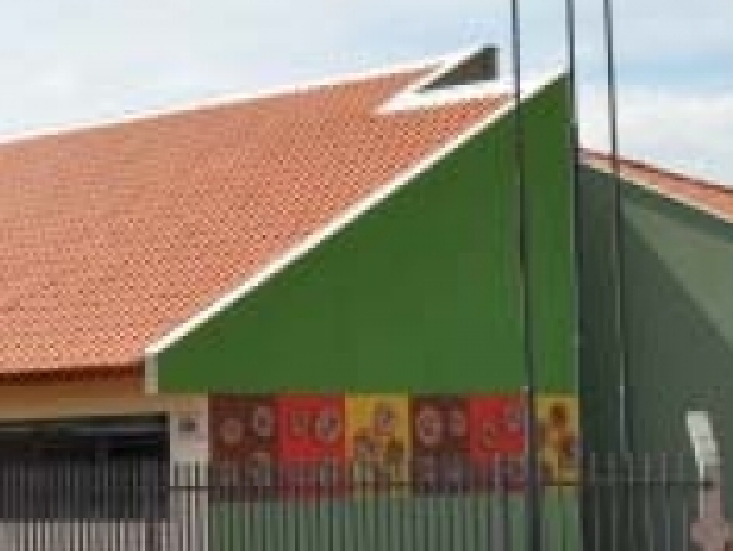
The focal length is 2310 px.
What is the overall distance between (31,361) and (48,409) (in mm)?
833

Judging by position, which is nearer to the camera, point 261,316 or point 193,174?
point 261,316

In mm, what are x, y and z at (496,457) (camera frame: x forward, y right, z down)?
(23126, 1294, 1808)

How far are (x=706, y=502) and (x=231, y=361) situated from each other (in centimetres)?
816

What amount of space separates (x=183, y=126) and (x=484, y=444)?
21.7 ft

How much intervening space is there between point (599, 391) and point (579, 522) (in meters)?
9.97

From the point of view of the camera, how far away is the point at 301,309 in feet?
70.1

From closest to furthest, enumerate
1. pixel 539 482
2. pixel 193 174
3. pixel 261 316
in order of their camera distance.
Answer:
pixel 539 482
pixel 261 316
pixel 193 174

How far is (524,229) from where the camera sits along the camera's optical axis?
2140 cm

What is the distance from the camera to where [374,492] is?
1466 centimetres

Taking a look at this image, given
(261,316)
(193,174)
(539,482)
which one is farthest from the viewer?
(193,174)

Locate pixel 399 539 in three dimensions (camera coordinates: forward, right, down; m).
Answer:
(14.73, 0.21, 1.68)

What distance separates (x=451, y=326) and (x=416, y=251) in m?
0.88

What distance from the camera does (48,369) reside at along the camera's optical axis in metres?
20.7

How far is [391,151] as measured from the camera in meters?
23.7

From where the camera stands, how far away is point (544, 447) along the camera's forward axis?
23948 millimetres

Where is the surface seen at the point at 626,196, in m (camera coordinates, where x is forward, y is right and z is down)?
(25.59, 2.86, -0.87)

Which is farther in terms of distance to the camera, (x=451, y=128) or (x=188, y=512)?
(x=451, y=128)

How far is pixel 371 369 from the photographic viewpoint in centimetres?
2209

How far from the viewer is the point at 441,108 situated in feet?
80.1

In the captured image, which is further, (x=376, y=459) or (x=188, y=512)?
(x=376, y=459)

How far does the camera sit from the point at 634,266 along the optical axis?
25.4 metres

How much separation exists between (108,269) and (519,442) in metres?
4.49
